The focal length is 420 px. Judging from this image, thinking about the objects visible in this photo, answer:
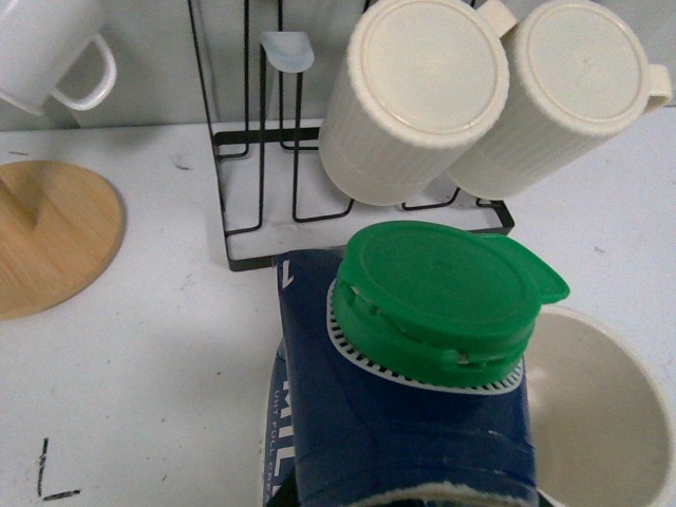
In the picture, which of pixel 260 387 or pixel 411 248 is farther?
pixel 260 387

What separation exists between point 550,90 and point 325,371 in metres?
0.186

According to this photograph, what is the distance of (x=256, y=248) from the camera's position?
30.3cm

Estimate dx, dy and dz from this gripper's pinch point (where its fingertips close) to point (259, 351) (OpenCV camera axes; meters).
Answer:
(-0.058, 0.036, 0.164)

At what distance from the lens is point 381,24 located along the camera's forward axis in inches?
7.13

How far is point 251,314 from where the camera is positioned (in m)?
0.278

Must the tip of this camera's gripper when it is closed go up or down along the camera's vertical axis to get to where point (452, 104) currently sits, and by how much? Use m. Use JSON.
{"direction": "up", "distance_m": 0.089}

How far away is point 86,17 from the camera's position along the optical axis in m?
0.206

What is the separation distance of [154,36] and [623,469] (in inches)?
14.38

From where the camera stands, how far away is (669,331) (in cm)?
31.4

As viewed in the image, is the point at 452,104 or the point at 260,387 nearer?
the point at 452,104

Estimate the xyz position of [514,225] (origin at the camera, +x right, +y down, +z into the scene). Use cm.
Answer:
(14.3, -2.8, 33.9)

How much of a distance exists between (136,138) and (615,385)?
1.237ft

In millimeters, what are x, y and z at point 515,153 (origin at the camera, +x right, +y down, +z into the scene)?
(96, -58, 227)

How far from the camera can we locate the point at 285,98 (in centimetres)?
33.5

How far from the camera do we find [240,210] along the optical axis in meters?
0.321

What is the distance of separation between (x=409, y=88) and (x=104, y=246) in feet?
0.715

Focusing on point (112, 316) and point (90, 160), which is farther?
point (90, 160)

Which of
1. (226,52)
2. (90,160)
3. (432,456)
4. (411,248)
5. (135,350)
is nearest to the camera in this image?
(432,456)

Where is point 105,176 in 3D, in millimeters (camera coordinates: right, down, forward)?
(-179, -64, 322)

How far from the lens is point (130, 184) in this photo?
1.058 feet

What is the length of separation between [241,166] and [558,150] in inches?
9.11

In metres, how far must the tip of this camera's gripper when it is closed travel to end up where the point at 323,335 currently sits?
0.023

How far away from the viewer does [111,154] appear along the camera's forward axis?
0.335 metres

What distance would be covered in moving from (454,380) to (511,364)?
0.037 ft

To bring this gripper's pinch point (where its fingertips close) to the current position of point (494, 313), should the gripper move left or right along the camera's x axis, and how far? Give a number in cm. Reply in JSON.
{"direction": "right", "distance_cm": 1.9}

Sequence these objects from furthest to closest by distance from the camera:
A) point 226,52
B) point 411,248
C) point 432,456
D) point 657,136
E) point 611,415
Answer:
point 657,136
point 226,52
point 611,415
point 411,248
point 432,456
